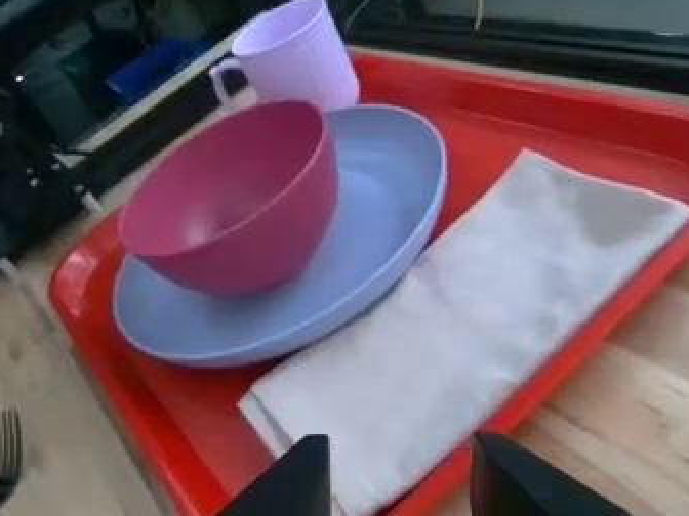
Question: displacement to the fork at (7, 469), fingertip origin, gripper axes
Options: right by 234 mm, then down by 183 mm, then forward by 296 mm | left by 234 mm, then down by 183 mm, then forward by 296 mm | left by 234 mm, then up by 183 mm, then forward by 296 mm | right by 234 mm, then up by 183 mm, then forward by 296 mm
Answer: left by 234 mm, then down by 183 mm, then forward by 296 mm

Question: How far is the napkin at (476, 324) laterally from where the fingertips are?
Options: right by 64 mm | left by 64 mm
Answer: right by 64 mm

Question: If we only count the gripper's forward direction, how far is the napkin at (476, 324) from the fingertips?
Options: 235 mm | 486 mm
Answer: 235 mm

